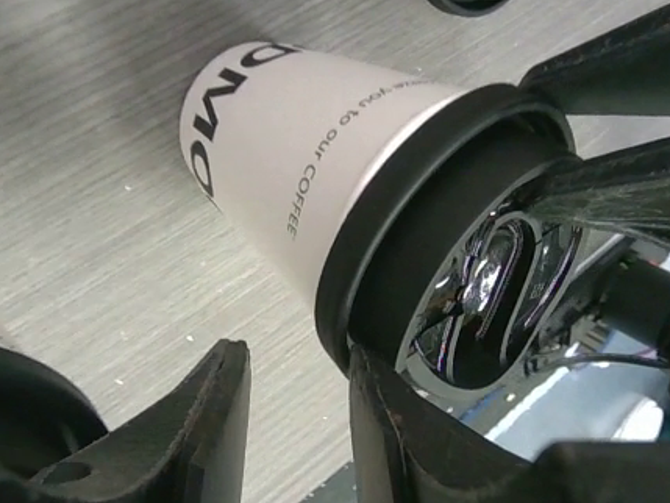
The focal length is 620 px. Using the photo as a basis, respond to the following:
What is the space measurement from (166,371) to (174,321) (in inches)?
1.01

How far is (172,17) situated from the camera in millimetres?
203

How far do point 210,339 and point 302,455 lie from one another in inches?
4.92

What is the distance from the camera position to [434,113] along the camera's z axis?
0.14 m

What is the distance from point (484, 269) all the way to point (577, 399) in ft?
1.79

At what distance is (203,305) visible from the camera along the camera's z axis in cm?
26.3

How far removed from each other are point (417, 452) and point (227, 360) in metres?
0.06

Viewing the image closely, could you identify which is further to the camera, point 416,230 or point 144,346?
point 144,346

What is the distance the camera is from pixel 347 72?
0.17 metres

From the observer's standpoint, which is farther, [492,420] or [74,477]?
[492,420]

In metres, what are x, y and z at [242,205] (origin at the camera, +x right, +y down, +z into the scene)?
(-0.027, -0.013, 0.181)

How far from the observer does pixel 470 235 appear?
137 millimetres

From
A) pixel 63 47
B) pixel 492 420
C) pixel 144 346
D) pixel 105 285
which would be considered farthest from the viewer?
pixel 492 420

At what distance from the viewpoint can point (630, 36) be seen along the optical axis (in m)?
0.14

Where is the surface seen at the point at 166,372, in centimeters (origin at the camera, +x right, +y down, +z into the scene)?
(-7.5, 5.4, 26.6)

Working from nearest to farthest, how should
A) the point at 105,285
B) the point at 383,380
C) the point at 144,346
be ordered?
the point at 383,380 → the point at 105,285 → the point at 144,346

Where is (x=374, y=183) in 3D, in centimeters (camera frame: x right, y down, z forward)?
(0.8, -1.5, 13.6)

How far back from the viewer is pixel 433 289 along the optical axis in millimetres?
134

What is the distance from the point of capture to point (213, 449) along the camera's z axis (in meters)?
0.09

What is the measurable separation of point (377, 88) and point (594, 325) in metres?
0.45

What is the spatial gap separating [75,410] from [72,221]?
114 mm

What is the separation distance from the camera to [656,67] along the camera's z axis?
14.5 cm

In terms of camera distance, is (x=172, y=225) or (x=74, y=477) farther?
(x=172, y=225)
